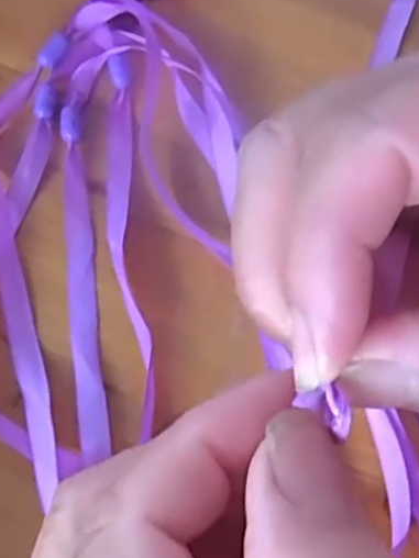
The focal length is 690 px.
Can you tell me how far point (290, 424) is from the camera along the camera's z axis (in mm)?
115

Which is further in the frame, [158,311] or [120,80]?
[120,80]

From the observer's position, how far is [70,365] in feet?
0.791

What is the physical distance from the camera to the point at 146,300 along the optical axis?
0.254 metres

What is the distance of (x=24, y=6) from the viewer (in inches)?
11.69

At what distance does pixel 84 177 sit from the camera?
0.881 feet

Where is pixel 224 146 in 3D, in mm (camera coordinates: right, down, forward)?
(6, -52, 268)

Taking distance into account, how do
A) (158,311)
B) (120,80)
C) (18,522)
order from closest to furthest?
(18,522) < (158,311) < (120,80)

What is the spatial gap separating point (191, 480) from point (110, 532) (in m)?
0.015

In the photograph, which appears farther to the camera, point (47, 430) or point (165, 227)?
point (165, 227)

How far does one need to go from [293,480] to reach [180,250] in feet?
0.503

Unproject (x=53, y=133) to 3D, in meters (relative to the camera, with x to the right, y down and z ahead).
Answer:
(-0.062, -0.058, 0.271)

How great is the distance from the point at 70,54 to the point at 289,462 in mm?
220

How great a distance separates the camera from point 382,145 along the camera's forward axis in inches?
4.19

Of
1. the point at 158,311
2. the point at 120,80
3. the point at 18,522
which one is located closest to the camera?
the point at 18,522

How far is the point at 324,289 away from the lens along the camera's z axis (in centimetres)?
11.0

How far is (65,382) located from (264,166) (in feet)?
0.456

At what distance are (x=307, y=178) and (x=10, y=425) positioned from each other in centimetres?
15.7

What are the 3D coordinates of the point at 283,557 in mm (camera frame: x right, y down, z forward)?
(10, 39, 103)

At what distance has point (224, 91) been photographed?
27.6 cm

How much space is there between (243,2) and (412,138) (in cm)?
22.3

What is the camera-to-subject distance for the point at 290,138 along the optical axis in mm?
124
